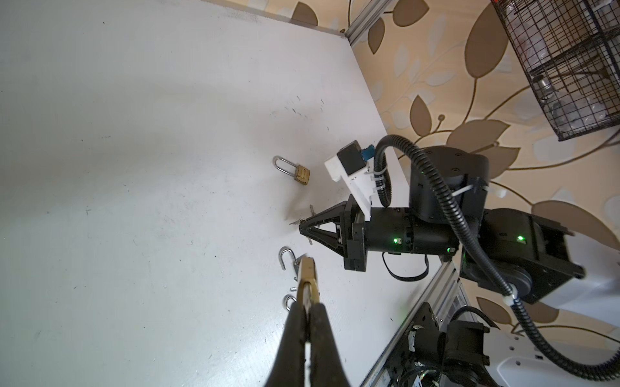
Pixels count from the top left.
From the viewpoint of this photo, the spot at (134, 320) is 23.3 centimeters away.
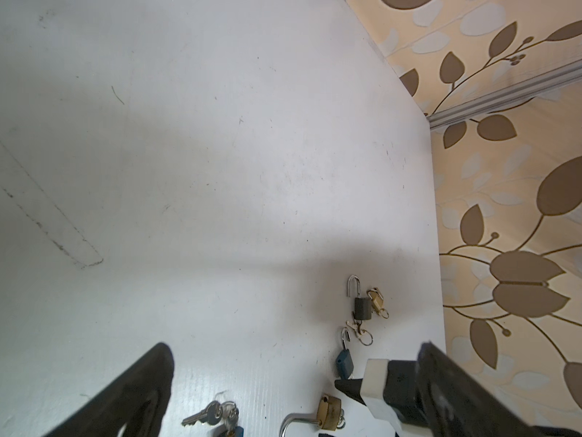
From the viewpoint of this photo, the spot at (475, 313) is 65.3 centimeters away.
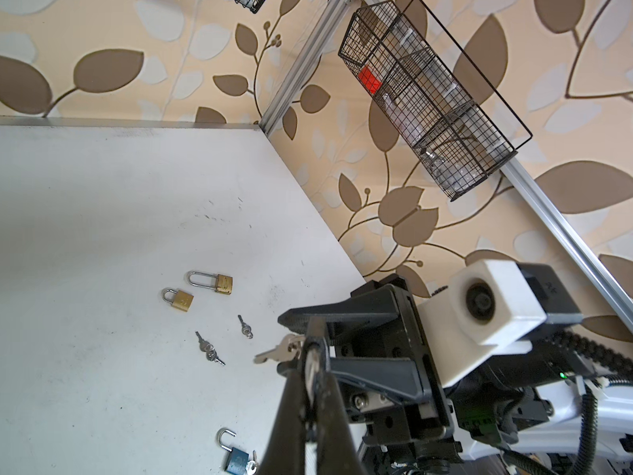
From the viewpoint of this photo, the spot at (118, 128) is 49.1 centimeters away.
